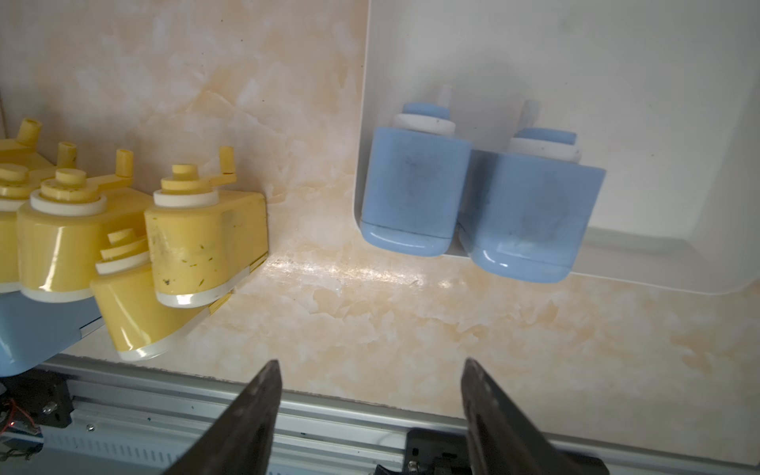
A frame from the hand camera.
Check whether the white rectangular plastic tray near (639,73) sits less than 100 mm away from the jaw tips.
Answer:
No
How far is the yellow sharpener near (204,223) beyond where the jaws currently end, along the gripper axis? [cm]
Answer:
The approach-axis offset between the TCP and the yellow sharpener near (204,223) is 8.9 cm.
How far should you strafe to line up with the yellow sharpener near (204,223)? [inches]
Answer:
With respect to the gripper tips, the lateral displacement of the yellow sharpener near (204,223) is 4.2 in left.
